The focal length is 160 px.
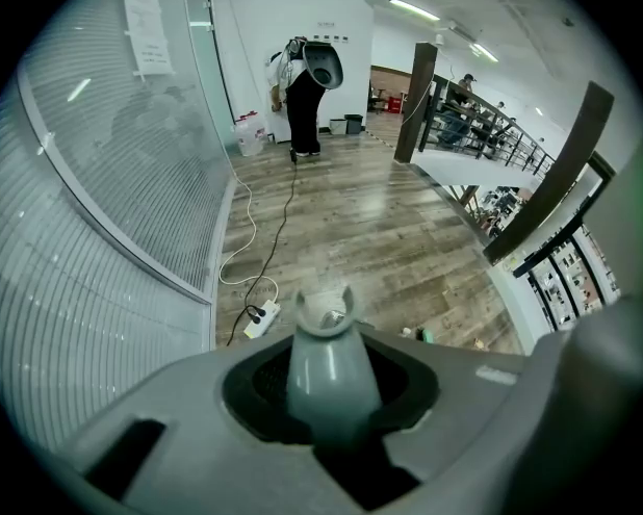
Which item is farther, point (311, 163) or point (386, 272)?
point (311, 163)

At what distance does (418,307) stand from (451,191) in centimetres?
292.6

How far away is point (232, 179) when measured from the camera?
4.663 ft

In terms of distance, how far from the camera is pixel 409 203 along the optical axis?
1.20 meters

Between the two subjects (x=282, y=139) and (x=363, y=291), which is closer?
(x=363, y=291)

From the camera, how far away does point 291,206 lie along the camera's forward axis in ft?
3.97

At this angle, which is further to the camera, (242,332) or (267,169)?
(267,169)

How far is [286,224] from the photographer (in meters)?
1.11

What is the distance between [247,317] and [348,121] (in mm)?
2998

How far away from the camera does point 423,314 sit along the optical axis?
0.73 meters

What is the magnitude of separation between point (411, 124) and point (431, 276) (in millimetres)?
1624

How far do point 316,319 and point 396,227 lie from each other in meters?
0.83

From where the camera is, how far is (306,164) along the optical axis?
1597 millimetres

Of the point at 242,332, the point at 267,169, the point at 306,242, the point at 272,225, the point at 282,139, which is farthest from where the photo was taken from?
the point at 282,139

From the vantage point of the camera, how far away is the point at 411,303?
76.8 cm

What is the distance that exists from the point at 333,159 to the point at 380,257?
1.38 m

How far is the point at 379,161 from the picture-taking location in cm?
162.5

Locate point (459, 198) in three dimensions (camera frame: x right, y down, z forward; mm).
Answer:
(3006, -1272, 2630)

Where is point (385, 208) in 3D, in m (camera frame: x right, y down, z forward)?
(0.509, -0.388, 1.162)

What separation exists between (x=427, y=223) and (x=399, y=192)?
0.40 metres

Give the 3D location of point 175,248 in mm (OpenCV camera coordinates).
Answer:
(-695, -39, 587)

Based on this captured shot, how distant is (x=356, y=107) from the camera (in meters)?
1.98

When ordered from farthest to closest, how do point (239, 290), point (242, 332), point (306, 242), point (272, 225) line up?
1. point (272, 225)
2. point (306, 242)
3. point (239, 290)
4. point (242, 332)
